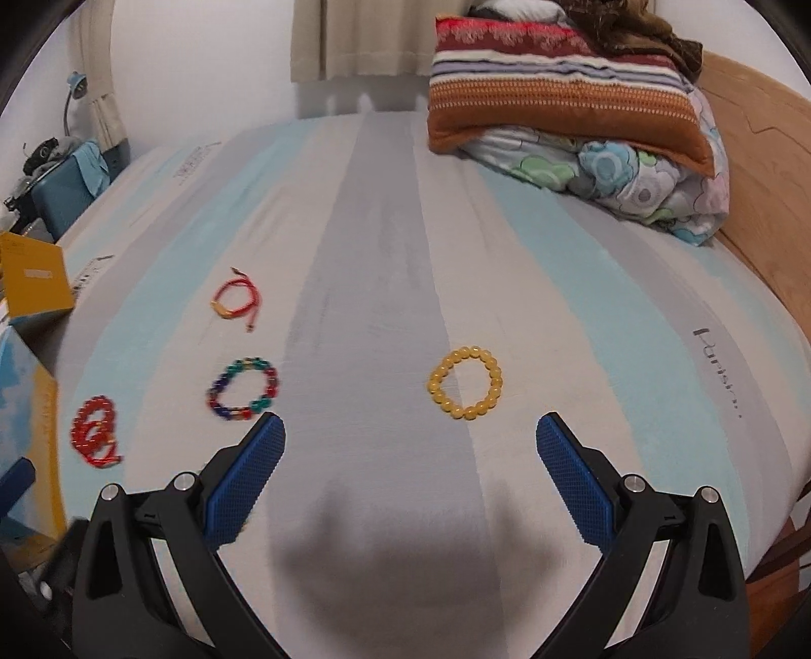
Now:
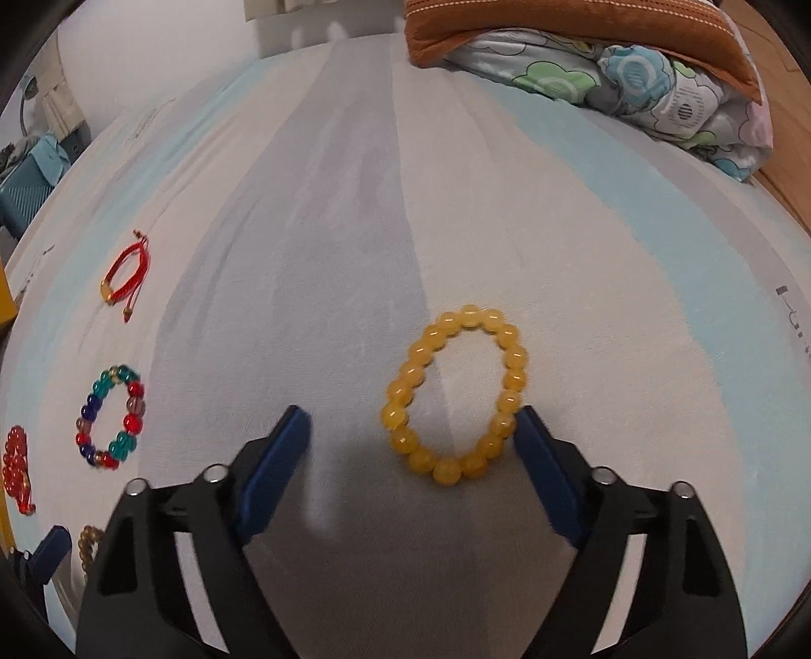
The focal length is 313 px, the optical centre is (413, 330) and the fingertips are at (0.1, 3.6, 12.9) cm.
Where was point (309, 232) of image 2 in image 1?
[380, 298]
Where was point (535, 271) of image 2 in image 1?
[508, 331]
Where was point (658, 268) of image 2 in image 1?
[583, 327]
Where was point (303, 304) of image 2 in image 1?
[384, 339]
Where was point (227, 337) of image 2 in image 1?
[339, 351]
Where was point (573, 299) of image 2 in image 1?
[528, 346]
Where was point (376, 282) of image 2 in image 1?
[423, 330]
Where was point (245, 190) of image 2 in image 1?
[325, 258]
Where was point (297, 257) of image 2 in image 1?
[375, 312]
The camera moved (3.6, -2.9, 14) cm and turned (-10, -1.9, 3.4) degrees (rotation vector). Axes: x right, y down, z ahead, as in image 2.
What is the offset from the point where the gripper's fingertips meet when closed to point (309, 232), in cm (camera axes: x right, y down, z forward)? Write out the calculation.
Same point in image 1: (380, 298)
Lens distortion: too large to triangulate
Depth by eye ≈ 17.5 cm
Right of the camera ≈ -6.3 cm
Down from the camera ≈ -5.9 cm
From the fingertips = (right, down, depth) - fingertips = (-6.3, -5.9, 17.5) - (0.1, 3.6, 12.9) = (-6.4, -9.5, 4.6) cm
Is that point where the fingertips would close? no
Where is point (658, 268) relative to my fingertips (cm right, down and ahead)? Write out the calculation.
Same point in image 1: (583, 327)
Lens distortion: too large to triangulate
Depth by eye ≈ 15.5 cm
Right of the camera ≈ 16.0 cm
Down from the camera ≈ -4.0 cm
From the fingertips = (right, down, depth) - fingertips = (16.0, -4.0, 15.5) - (0.1, 3.6, 12.9) = (15.9, -7.6, 2.6) cm
Is that point where the fingertips would close? no
